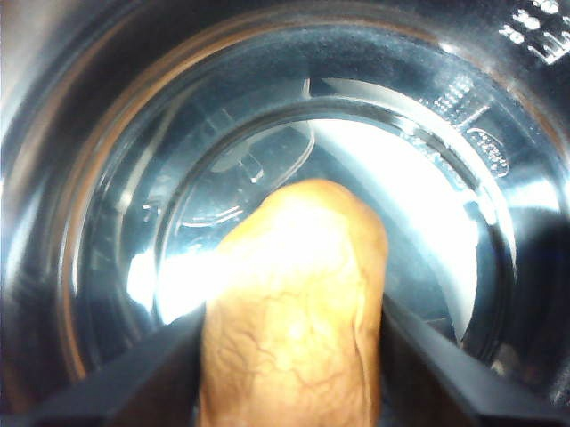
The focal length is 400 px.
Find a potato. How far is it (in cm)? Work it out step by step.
Pixel: (291, 333)
Edges: (208, 300), (381, 308)
Size in the image = √((381 - 208)² + (308 - 300)²) = 173 px
True size ≈ 4.2 cm
Distance = focal length · true size / size in the image = 400 · 4.2 / 173 = 9.7 cm
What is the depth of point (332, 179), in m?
0.164
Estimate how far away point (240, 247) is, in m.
0.098
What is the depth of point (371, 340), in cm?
9.5
